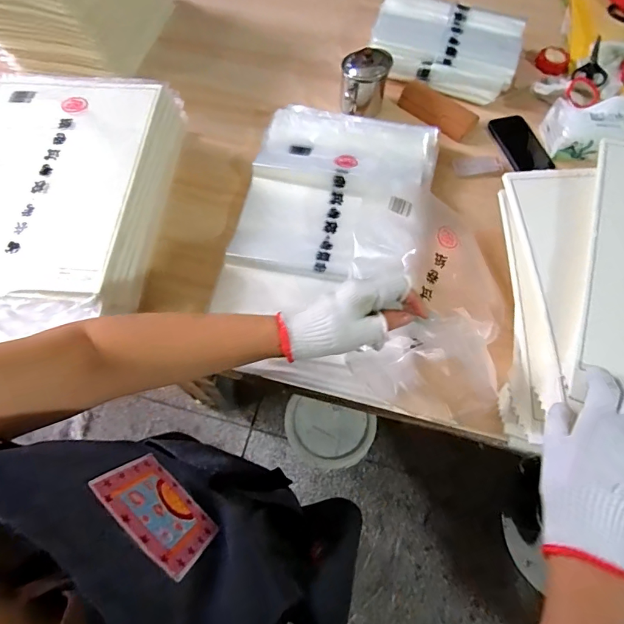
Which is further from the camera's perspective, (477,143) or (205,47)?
(205,47)

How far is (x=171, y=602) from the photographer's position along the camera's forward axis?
238 mm

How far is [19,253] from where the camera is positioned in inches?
21.63

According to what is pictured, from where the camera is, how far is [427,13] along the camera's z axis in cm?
86.4

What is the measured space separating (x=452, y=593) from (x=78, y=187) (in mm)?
1354

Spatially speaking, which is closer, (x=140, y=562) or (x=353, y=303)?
(x=140, y=562)

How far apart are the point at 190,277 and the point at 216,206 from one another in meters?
0.15

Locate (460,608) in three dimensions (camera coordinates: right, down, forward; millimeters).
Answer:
(416, 830, 1178)

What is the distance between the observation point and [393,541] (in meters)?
1.24

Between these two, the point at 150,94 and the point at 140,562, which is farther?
the point at 150,94

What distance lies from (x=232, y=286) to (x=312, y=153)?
29.5cm

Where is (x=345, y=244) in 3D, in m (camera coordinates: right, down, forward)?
(0.055, -0.111, 0.679)

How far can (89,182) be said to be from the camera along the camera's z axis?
0.59 metres

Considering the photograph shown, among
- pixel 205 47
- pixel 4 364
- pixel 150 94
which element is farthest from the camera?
pixel 205 47

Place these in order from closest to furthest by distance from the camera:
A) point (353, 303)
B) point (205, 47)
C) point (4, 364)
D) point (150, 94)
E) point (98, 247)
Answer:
point (4, 364), point (353, 303), point (98, 247), point (150, 94), point (205, 47)

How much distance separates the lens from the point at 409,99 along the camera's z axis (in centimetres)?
82.6

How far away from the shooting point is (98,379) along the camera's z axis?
1.248 feet

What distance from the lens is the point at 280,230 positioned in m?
0.69

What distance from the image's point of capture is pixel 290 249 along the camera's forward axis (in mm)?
669

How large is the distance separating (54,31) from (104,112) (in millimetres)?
267

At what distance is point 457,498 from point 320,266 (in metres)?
1.00

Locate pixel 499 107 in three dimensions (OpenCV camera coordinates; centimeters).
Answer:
(38.0, -41.6, 83.6)

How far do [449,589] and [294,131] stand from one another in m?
1.27
